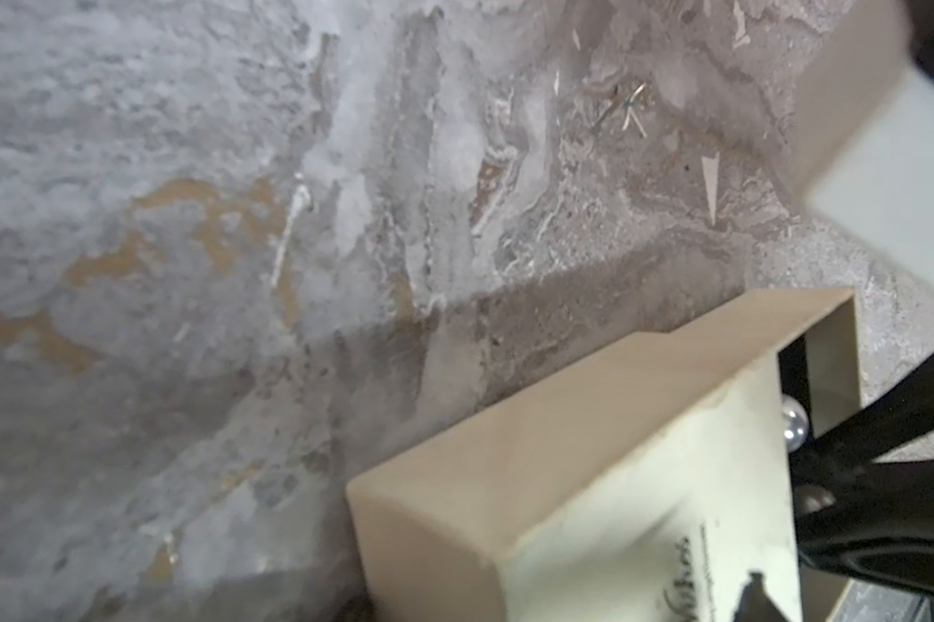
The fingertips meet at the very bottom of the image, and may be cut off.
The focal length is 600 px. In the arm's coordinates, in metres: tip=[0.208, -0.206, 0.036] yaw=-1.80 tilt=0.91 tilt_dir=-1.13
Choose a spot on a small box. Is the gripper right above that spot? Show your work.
Small box: pixel (566, 533)
Going straight down, the gripper lands at: (554, 615)
Offset right in the picture ~ -0.014 m
Offset up in the picture ~ 0.018 m
Picture right, in the arm's axes = (cos(yaw), sin(yaw)) = (cos(-1.80), sin(-1.80)) = (-0.227, -0.974)
Picture up, in the arm's axes = (-sin(yaw), cos(yaw)) = (0.974, -0.227)
Move = offset right * picture right + offset up * picture up = -0.014 * (-0.227, -0.974) + 0.018 * (0.974, -0.227) = (0.021, 0.010) m
Target = tip + move = (0.208, -0.206) + (0.021, 0.010) = (0.229, -0.196) m
Length of the move = sqrt(0.021**2 + 0.010**2) = 0.023 m
Lined up (within 0.02 m)? 0.023 >= 0.02, so no
